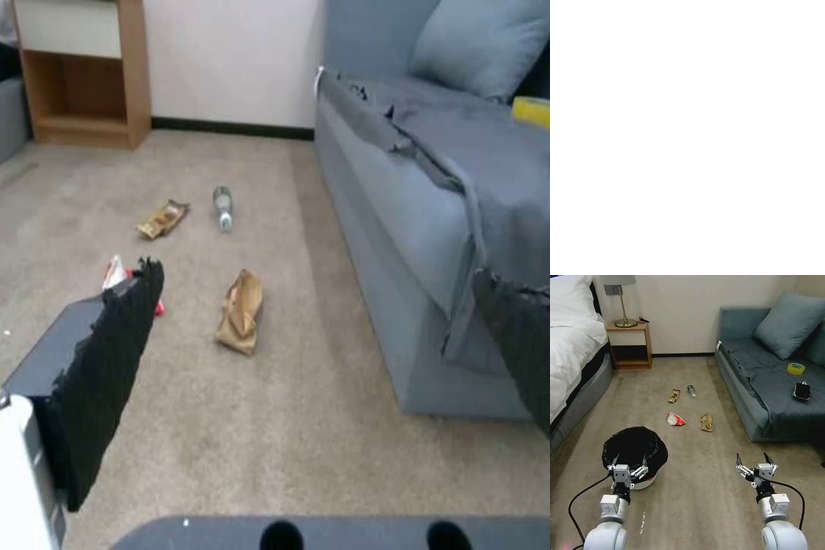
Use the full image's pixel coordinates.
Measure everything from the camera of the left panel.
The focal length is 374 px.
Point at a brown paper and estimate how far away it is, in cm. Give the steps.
Location: (241, 312)
Edge pixels: (233, 350), (250, 271)
Size in pixels = sqrt((250 - 233)**2 + (350 - 271)**2) = 81 px
Real size ~ 16.1 cm
Depth = focal length * real size / size in pixels = 374 * 16.1 / 81 = 74.3 cm
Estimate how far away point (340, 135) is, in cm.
107.8
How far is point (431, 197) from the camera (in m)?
0.528
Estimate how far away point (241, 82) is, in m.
1.833
